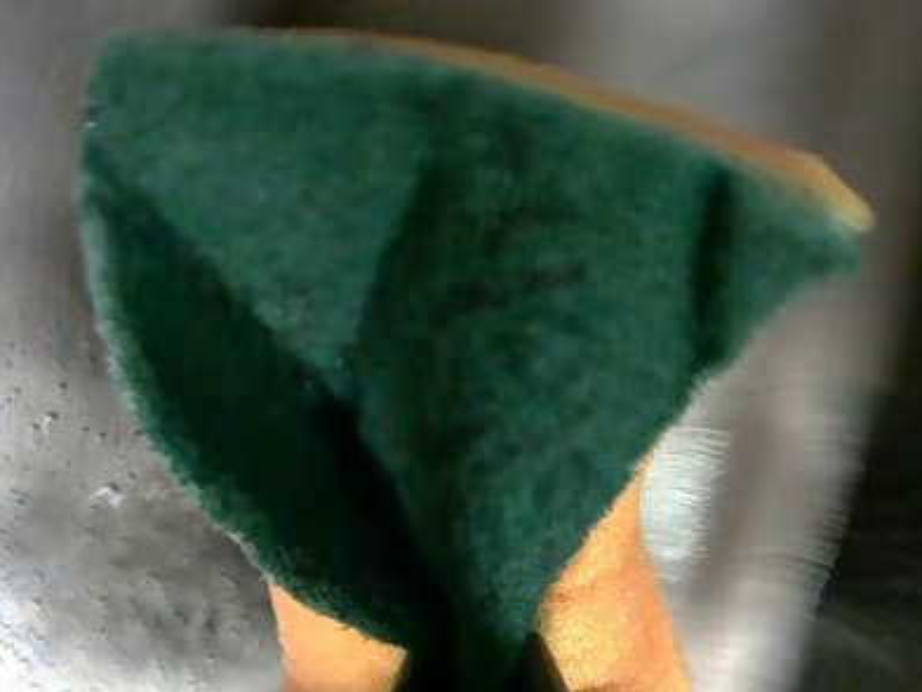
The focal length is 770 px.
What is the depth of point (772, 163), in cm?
10.4
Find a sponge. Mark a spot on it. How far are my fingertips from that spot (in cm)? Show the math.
Where the fingertips would meet: pixel (480, 677), depth ≈ 9.5 cm
Sponge: pixel (433, 271), depth ≈ 9.4 cm
Ahead = object depth − fingertip depth = 9.4 − 9.5 = -0.1 cm
Right of the fingertips ≈ -0.6 cm
Down from the fingertips ≈ -5.0 cm
Total distance = √(ahead² + right² + down²) = √((-0.1)² + (-0.6)² + (-5.0)²) = 5.0 cm
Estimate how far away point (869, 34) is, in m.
0.107
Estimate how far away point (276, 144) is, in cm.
9.1
